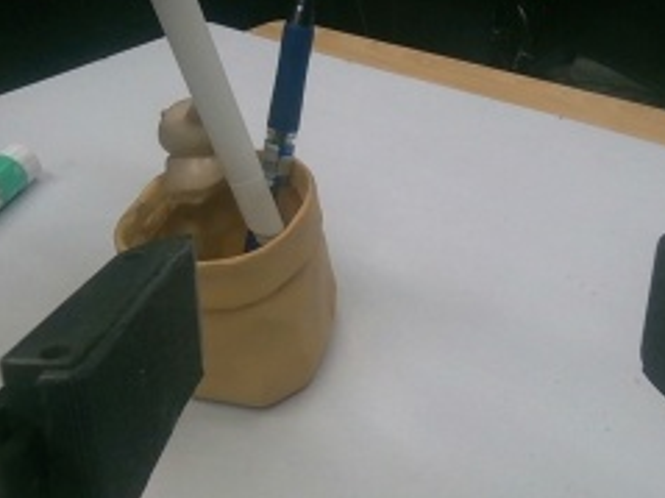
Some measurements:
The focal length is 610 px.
> What depth would a depth sensor at the camera report for the surface at (271, 346)? Use a full sentence.
From the lens, the surface at (271, 346) is about 8.6 inches away.
> Roughly how far is the blue pen at (290, 65) from the surface at (599, 90) in the actual scene? Use a full sentence.
The blue pen at (290, 65) and the surface at (599, 90) sit about 77.2 inches from each other.
> Please give distance of the cup at (257, 301) from the surface at (549, 151). Use a full sentence.
Going straight from the cup at (257, 301) to the surface at (549, 151) covers 10.1 inches.
> how far away is the blue pen at (290, 65) from the camera in this shot
Use a full sentence.
The blue pen at (290, 65) sits 8.6 inches from the camera.
